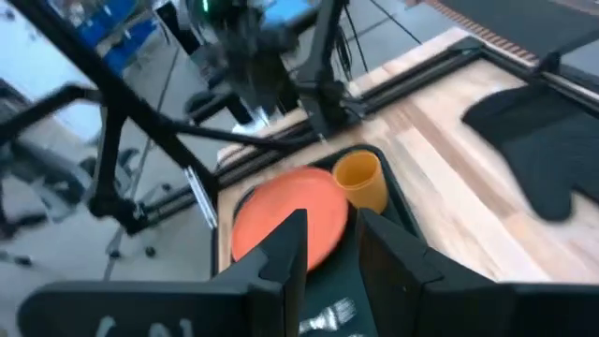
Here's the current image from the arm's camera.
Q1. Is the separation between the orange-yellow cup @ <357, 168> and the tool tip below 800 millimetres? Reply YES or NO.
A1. YES.

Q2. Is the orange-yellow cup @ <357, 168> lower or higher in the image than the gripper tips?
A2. Higher.

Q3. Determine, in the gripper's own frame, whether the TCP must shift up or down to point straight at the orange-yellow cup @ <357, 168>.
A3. Down.

